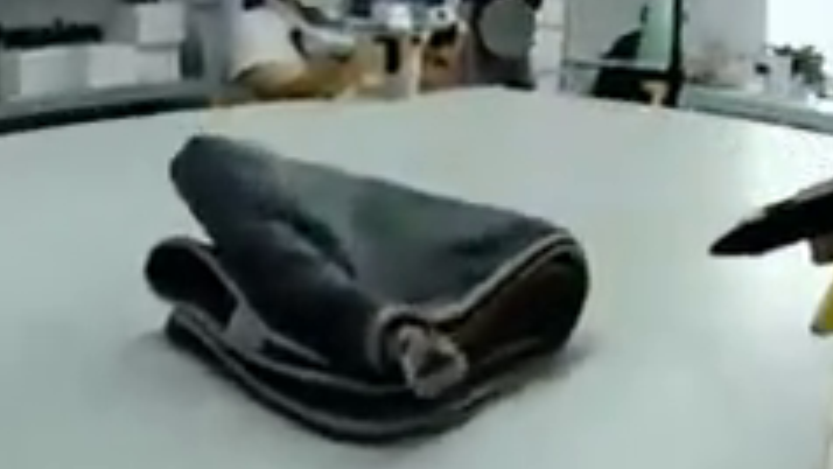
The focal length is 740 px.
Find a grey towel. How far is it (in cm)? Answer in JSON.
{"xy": [376, 309], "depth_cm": 29.4}
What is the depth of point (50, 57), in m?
2.27
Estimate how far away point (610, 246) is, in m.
0.59
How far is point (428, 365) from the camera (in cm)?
28.5
